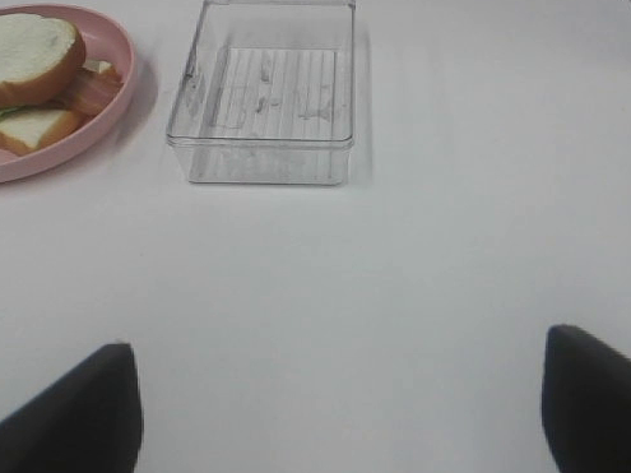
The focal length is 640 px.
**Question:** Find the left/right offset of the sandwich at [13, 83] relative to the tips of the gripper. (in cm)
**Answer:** left by 22.5cm

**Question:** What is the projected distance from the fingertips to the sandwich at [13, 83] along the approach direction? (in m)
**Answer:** approximately 0.377m

